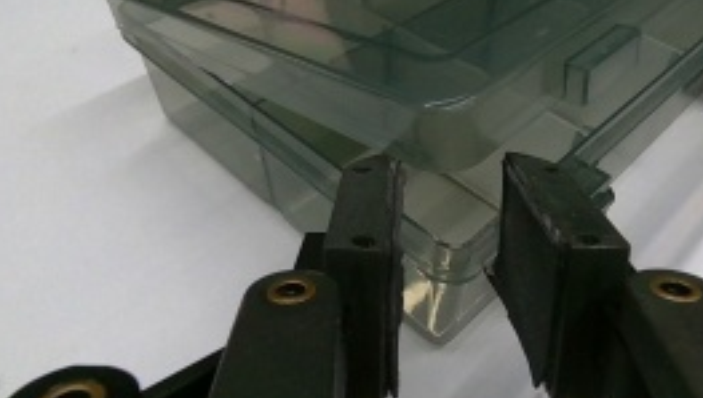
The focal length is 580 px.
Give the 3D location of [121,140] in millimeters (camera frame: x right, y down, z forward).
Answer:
(-74, -19, 198)

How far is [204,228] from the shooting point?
17.1 centimetres

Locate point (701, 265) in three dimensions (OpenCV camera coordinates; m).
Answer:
(0.097, 0.019, 0.151)

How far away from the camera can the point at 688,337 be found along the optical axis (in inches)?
2.34

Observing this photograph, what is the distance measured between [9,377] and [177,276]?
0.141 feet

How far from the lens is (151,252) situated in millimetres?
166

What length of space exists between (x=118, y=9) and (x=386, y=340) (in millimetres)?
138

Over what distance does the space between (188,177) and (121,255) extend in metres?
0.032

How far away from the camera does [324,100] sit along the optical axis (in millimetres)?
108

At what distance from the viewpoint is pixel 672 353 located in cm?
5.7

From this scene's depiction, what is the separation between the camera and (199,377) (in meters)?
0.070

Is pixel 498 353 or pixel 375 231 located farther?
pixel 498 353

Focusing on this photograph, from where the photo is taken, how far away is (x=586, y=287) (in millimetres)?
72

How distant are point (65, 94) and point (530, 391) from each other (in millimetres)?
185

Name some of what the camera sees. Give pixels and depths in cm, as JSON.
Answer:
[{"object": "box", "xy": [447, 14], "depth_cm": 16.8}]

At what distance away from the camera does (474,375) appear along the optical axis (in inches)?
5.32

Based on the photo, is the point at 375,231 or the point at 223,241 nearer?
the point at 375,231

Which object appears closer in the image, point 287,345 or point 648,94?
point 287,345
